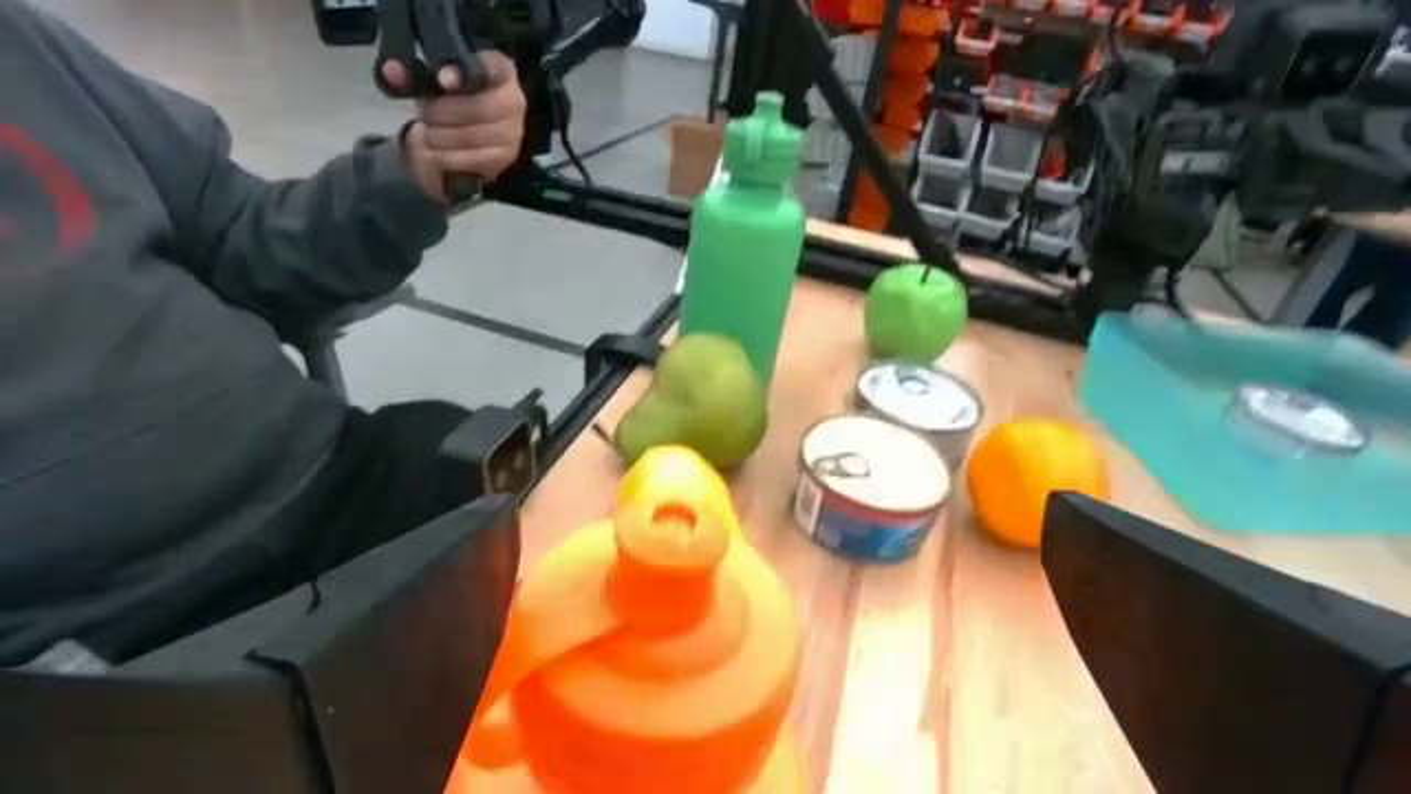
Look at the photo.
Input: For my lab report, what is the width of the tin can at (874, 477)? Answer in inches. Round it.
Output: 3 in
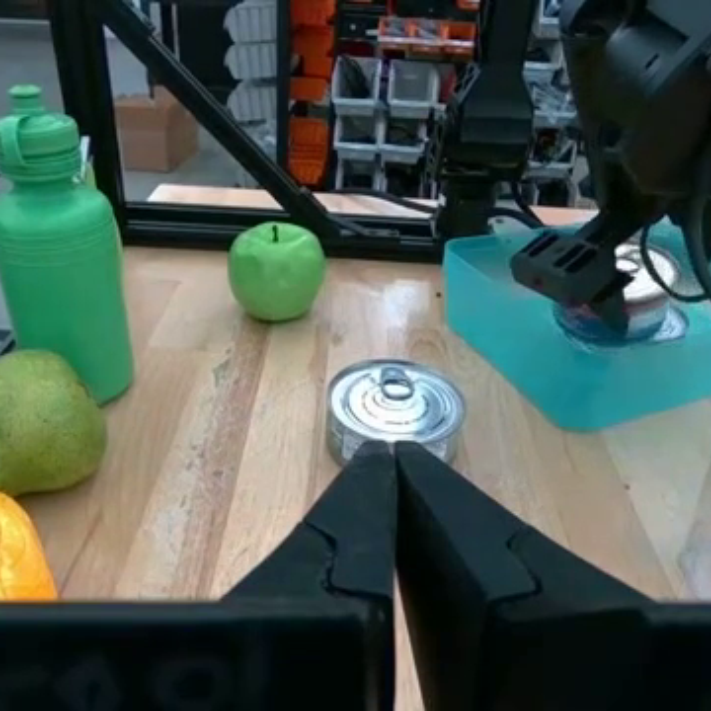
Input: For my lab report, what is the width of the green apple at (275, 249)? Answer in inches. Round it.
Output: 3 in
